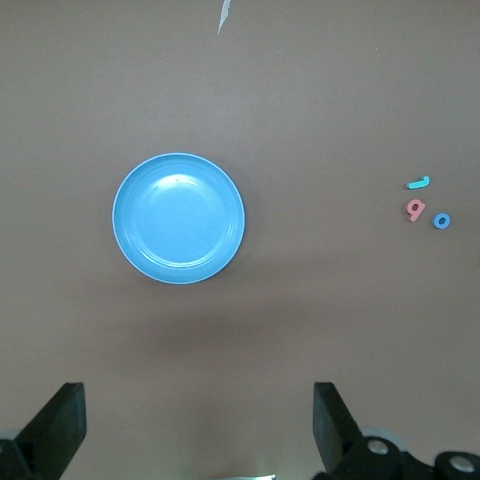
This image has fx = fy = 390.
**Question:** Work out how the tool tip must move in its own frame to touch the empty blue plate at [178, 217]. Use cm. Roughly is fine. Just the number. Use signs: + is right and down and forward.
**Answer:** (-6, -7, 44)

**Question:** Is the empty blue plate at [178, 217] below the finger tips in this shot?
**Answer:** no

